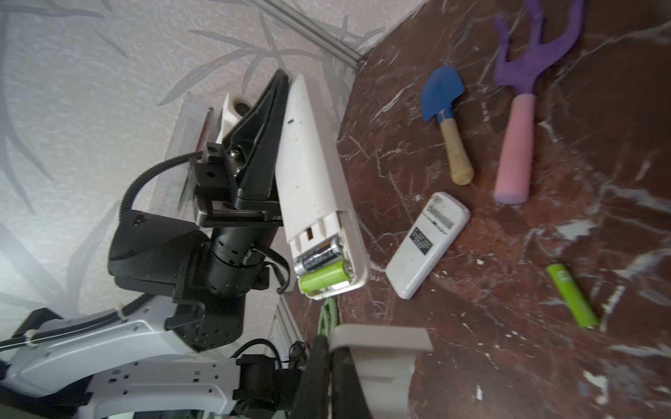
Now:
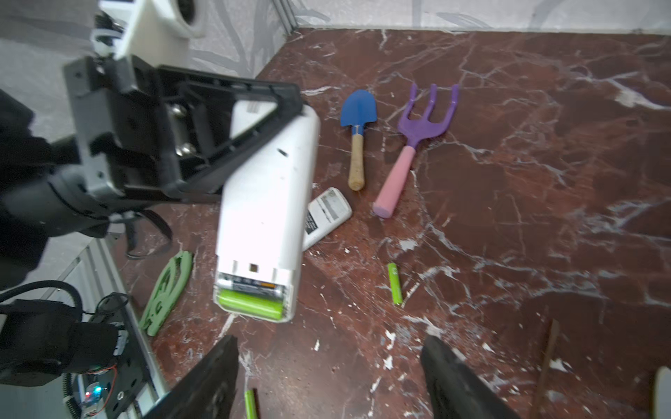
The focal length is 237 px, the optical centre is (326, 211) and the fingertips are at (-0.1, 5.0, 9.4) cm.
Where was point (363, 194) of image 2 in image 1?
[478, 184]
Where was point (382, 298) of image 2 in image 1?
[558, 320]
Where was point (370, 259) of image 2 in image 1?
[518, 265]
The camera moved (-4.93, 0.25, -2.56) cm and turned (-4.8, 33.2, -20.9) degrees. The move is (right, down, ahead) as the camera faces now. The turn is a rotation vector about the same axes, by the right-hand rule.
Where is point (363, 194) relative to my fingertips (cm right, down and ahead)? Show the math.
Same point in image 1: (478, 184)
Lens distortion: small
Corrected for the turn = (478, 184) rotated by (4.8, -33.2, 20.9) degrees = (330, 194)
Disparity in x = 330 − 363 = -33 px
Pixels from centre = 330 − 326 = 4 px
Depth = (focal length × move right − pixels from centre × move ahead) ÷ disparity = (237 × (-4.93) − 4 × (-2.56)) ÷ (-33) = (-1168.41 − (-10.24)) ÷ (-33) = -1158.17 ÷ (-33) = 35.1 cm
Right of the camera = (x − centre x) × depth ÷ focal length = (363 − 326) × 35.1 ÷ 237 = 5.5 cm
Down from the camera = (y − centre y) × depth ÷ focal length = (194 − 211) × 35.1 ÷ 237 = -2.5 cm
From the fingertips = (right, down, depth) − fingertips = (5.5, -2.5, 35.1) − (-0.1, 5.0, 9.4) = (5.6, -7.5, 25.7) cm
Between the fingers? no
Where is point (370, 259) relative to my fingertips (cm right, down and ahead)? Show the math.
Same point in image 1: (518, 265)
Lens distortion: small
Corrected for the turn = (518, 265) rotated by (4.8, -33.2, 20.9) degrees = (331, 264)
Disparity in x = 331 − 370 = -39 px
Pixels from centre = 331 − 326 = 5 px
Depth = (focal length × move right − pixels from centre × move ahead) ÷ disparity = (237 × (-4.93) − 5 × (-2.56)) ÷ (-39) = (-1168.41 − (-12.8)) ÷ (-39) = -1155.61 ÷ (-39) = 29.6 cm
Right of the camera ≈ 5.5 cm
Down from the camera ≈ 5.6 cm
From the fingertips = (right, down, depth) − fingertips = (5.5, 5.6, 29.6) − (-0.1, 5.0, 9.4) = (5.6, 0.6, 20.2) cm
Between the fingers? no
